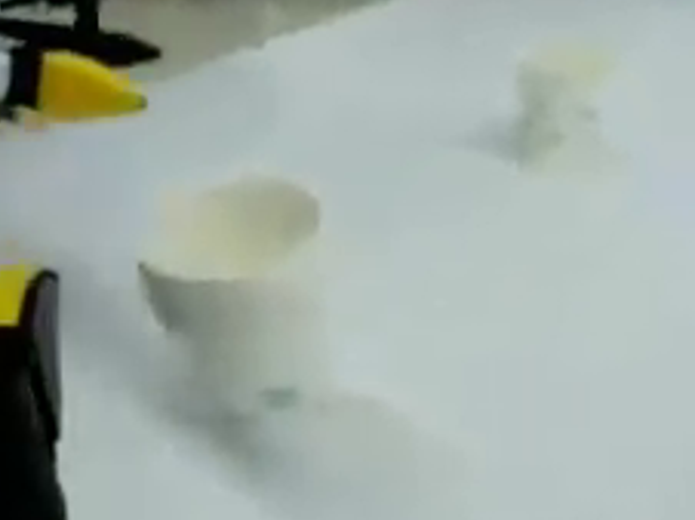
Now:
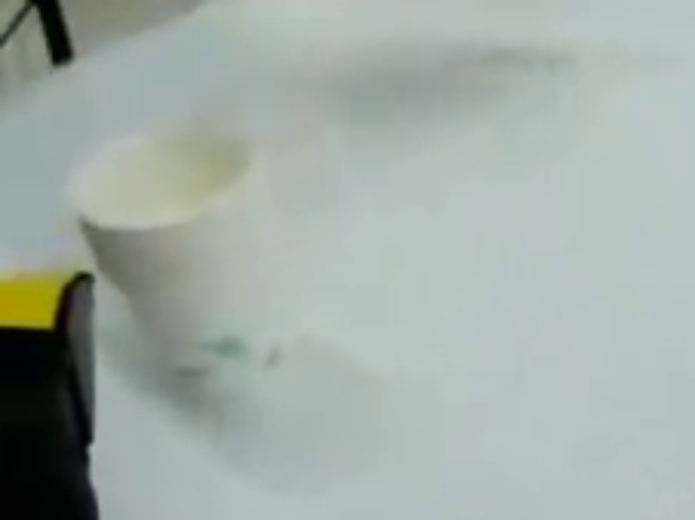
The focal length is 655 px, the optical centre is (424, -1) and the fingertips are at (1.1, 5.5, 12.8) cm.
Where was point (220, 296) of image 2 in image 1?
[280, 353]
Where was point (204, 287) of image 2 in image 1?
[266, 345]
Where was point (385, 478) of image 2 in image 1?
out of view
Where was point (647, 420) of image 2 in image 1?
[679, 478]
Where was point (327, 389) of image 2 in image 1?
[371, 440]
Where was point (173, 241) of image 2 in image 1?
[235, 294]
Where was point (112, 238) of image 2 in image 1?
[173, 287]
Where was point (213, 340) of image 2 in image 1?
[265, 389]
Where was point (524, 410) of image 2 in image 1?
[562, 470]
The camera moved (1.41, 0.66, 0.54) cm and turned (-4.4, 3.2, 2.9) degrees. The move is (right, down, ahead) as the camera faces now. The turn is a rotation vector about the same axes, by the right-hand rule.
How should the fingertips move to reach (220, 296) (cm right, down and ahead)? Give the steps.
Match in image 1: (280, 353)
Lens distortion: too large to triangulate
Estimated depth ≈ 20.1 cm
Right of the camera ≈ -7.1 cm
Down from the camera ≈ 10.3 cm
From the fingertips = (right, down, depth) - fingertips = (-7.1, 10.3, 20.1) - (1.1, 5.5, 12.8) = (-8.2, 4.8, 7.3) cm
Between the fingers? no
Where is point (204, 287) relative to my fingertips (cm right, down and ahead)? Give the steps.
Match in image 1: (266, 345)
Lens distortion: too large to triangulate
Estimated depth ≈ 19.6 cm
Right of the camera ≈ -7.4 cm
Down from the camera ≈ 9.7 cm
From the fingertips = (right, down, depth) - fingertips = (-7.4, 9.7, 19.6) - (1.1, 5.5, 12.8) = (-8.5, 4.2, 6.8) cm
Between the fingers? no
